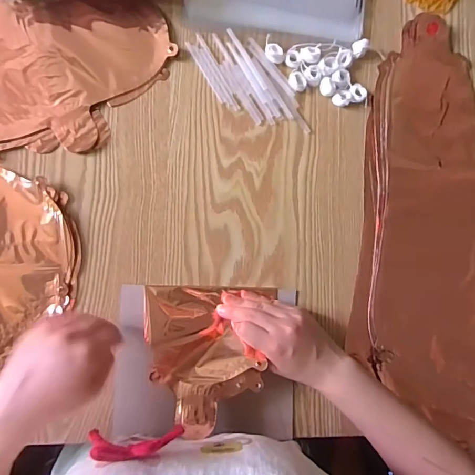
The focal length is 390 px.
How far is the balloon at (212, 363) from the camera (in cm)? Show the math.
Endpoints: (199, 287), (199, 439)
True size ≈ 16.1 cm
Size in pixels = 439 − 287 = 152 px
Depth = focal length × true size / size in pixels = 390 × 16.1 / 152 = 41.3 cm
